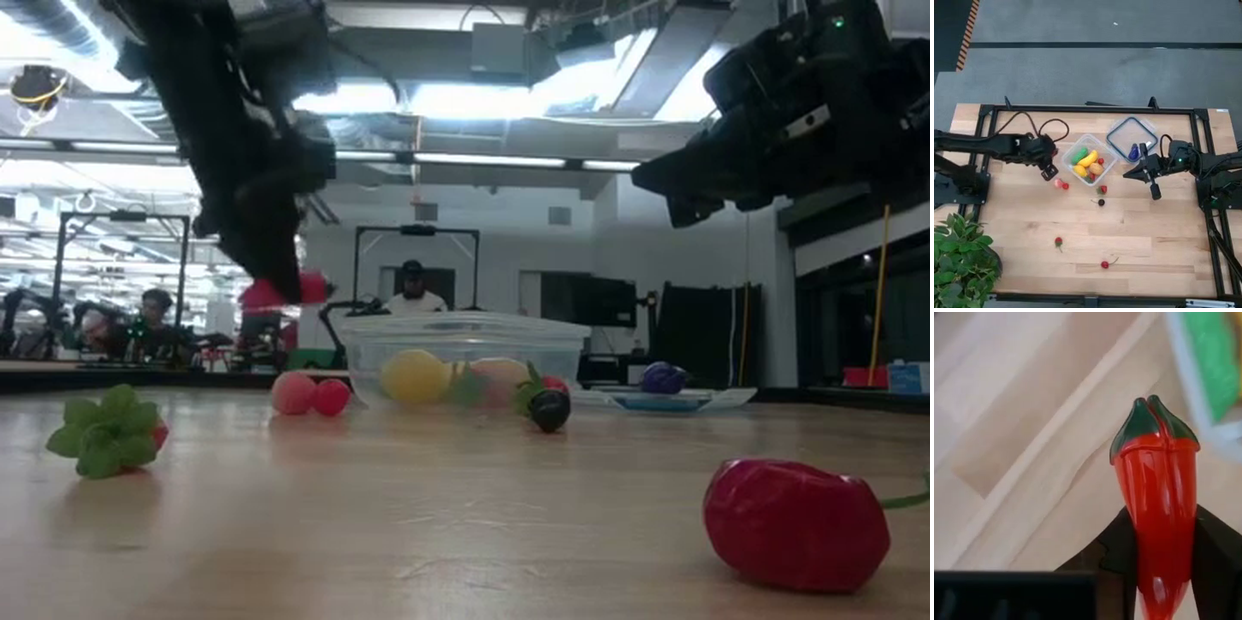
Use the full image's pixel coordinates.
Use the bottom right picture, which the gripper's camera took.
point 934,383 further from lens than the red chili pepper at 1156,484
yes
What depth would a depth sensor at the camera report for point 995,352 in inches? Tell me briefly.
Around 9.2 inches.
please estimate depth for point 1020,446
Measure in inches. Tell me briefly.
8.5 inches.
Let me know the depth of point 1004,506. Measure in inches. Tell me briefly.
Roughly 8.3 inches.
Say the depth of point 1095,352. Measure in inches. Tell me briefly.
Depth: 8.5 inches.
Compute the depth of point 1033,461 in camera coordinates. Measure in inches. Tell me briefly.
Somewhere near 8.3 inches.
